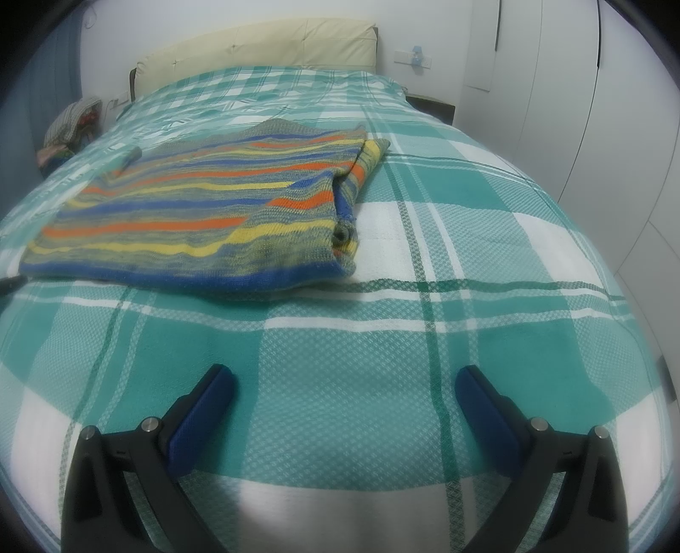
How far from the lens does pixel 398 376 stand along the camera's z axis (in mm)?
100

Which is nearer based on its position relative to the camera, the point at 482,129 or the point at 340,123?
the point at 340,123

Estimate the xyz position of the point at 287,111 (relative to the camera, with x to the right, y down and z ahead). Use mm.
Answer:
(-110, -352, 410)

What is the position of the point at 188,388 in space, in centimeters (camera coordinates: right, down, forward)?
(-6.0, 3.7, 8.1)

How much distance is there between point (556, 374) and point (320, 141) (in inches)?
11.05

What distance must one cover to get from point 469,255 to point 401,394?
0.097 metres

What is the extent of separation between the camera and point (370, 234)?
6.28 inches

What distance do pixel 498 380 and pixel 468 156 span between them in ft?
0.863

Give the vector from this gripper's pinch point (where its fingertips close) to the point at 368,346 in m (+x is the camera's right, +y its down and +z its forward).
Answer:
(0.009, -0.013, -0.022)

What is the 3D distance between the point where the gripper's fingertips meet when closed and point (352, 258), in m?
0.057

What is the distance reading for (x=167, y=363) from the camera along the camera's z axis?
8.7 centimetres

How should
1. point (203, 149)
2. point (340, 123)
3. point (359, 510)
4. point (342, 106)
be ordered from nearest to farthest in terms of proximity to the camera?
point (359, 510) → point (203, 149) → point (340, 123) → point (342, 106)

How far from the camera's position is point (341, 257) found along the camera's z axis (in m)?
0.126

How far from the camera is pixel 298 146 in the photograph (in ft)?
0.777

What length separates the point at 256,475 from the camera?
0.231ft

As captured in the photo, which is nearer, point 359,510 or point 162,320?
point 359,510

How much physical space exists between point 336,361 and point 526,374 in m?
0.090

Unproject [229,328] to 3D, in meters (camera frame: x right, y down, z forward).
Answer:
(-0.050, 0.016, 0.105)

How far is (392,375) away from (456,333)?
39 millimetres

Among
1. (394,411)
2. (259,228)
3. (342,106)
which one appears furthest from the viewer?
(342,106)

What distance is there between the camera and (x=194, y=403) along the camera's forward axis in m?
0.070

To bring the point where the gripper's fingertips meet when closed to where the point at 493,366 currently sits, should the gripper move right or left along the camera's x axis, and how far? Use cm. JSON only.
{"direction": "right", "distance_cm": 6.8}

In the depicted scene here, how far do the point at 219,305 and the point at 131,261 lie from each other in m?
0.076

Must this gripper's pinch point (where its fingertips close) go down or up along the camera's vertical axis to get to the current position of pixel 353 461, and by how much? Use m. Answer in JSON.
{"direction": "down", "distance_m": 0.023}

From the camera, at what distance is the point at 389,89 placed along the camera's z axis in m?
0.894

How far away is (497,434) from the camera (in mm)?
64

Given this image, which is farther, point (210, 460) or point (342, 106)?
point (342, 106)
